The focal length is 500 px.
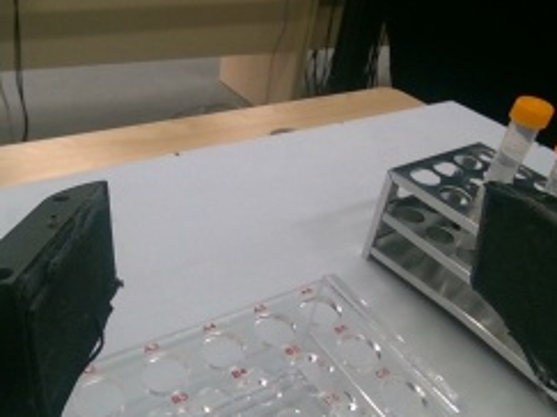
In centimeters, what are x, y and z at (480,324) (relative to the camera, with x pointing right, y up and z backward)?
(11.7, -6.8, -30.0)

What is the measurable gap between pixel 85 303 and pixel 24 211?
0.990ft

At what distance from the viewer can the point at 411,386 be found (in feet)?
0.620

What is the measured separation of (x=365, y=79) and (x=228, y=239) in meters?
1.358

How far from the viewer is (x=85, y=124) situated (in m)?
1.867

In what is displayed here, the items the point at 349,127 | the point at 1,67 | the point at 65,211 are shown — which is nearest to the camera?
the point at 65,211

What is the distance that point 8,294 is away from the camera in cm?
6.1

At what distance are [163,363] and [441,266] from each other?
8.18 inches

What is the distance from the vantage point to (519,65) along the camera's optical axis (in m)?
1.181

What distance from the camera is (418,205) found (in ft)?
1.137

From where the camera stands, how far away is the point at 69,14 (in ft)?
4.539

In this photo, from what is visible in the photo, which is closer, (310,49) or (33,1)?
(33,1)

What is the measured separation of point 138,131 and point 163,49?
1181 mm

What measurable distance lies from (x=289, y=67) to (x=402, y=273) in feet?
5.324

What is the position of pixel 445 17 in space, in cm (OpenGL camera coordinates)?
(43.8, 50.4, -133.5)

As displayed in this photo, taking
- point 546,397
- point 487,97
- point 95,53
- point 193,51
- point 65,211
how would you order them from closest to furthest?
point 65,211 → point 546,397 → point 487,97 → point 95,53 → point 193,51

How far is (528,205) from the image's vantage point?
9.1 centimetres

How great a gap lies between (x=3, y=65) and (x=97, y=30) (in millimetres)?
286

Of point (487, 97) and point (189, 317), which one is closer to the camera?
point (189, 317)

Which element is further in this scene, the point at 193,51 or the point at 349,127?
the point at 193,51

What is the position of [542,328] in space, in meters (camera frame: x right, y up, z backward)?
(0.045, -0.021, -0.088)

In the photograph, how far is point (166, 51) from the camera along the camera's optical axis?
62.67 inches

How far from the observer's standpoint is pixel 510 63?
3.933 ft
